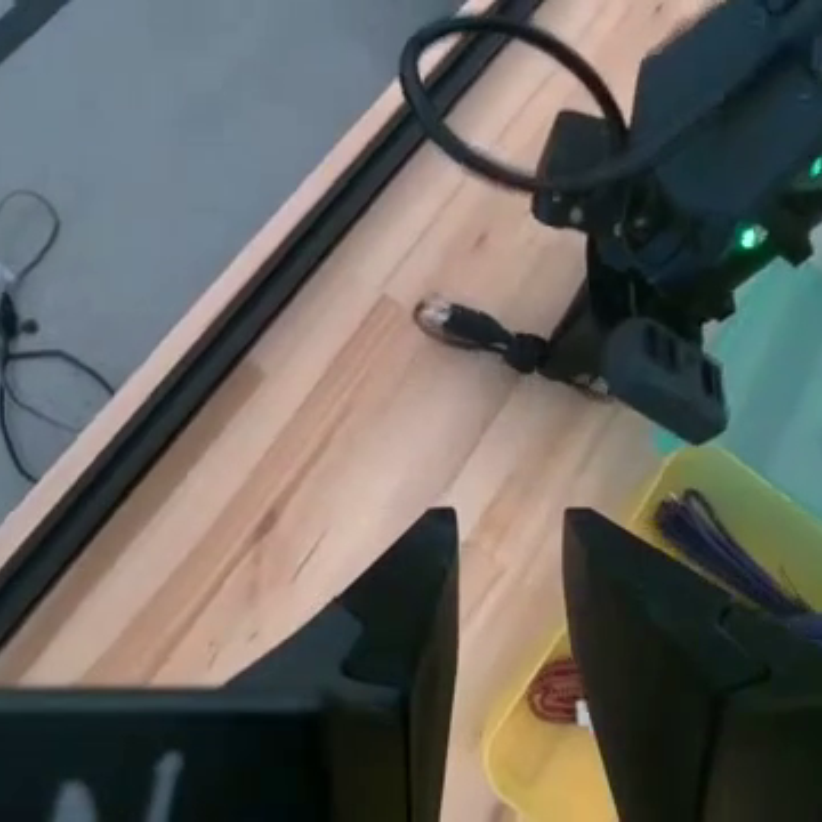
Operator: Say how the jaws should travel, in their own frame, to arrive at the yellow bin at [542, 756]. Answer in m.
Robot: right 0.036, down 0.230, forward 0.192
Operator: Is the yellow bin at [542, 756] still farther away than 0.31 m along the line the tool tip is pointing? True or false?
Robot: False
